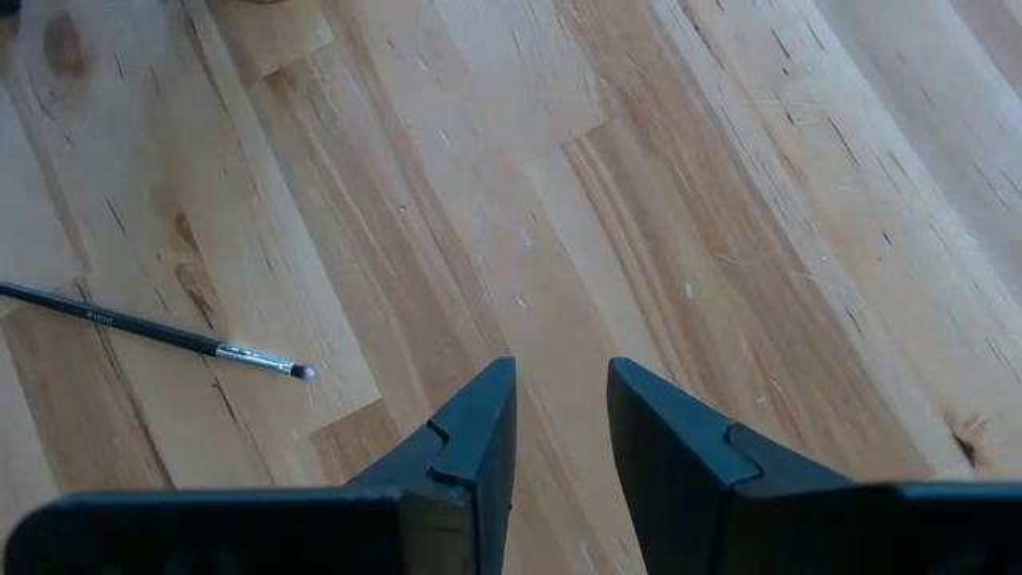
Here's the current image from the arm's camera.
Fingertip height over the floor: 86mm
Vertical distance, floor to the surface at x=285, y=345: 0mm
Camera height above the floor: 197mm
